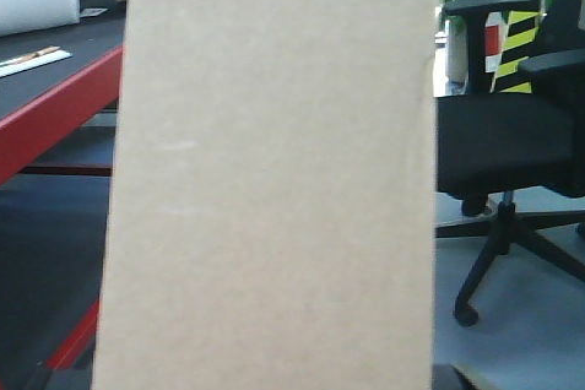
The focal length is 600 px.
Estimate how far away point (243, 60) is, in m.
0.090
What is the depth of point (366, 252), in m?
0.084
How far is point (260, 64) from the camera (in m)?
0.089
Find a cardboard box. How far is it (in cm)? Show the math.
Location: (266, 263)
Edges: (106, 259), (433, 263)
Apparent size = sqrt((433 - 106)^2 + (263 - 259)^2) = 327 px
Physical size: about 4.6 cm
Depth = focal length * physical size / apparent size = 600 * 4.6 / 327 = 8.4 cm
